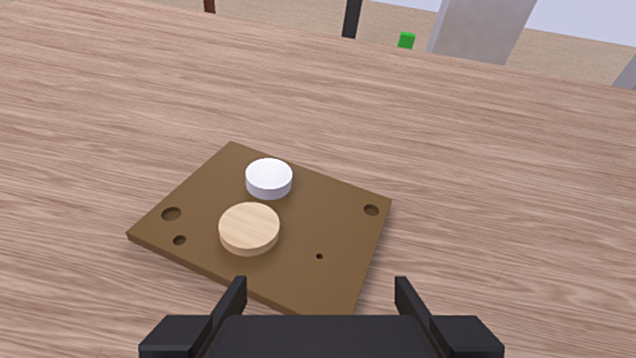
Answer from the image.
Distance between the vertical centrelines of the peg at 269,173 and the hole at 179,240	98 mm
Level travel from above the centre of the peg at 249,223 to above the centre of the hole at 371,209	116 mm
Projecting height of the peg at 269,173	14 mm
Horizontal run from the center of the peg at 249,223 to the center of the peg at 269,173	62 mm
